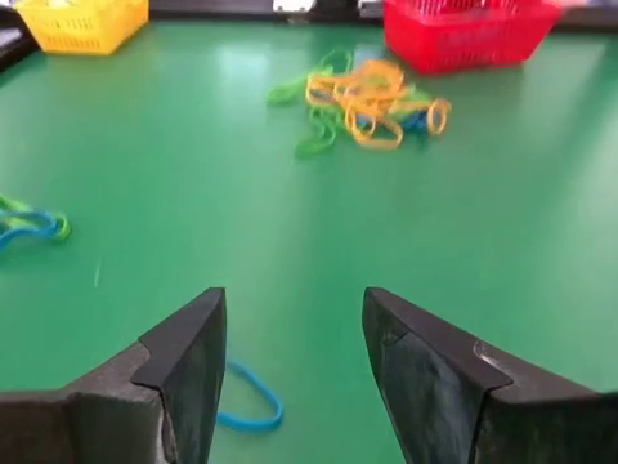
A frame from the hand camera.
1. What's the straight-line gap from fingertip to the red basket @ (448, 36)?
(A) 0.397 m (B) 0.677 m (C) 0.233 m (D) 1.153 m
A
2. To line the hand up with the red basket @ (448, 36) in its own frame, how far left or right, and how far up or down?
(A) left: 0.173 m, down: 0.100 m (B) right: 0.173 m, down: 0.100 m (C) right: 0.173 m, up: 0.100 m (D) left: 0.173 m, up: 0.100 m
C
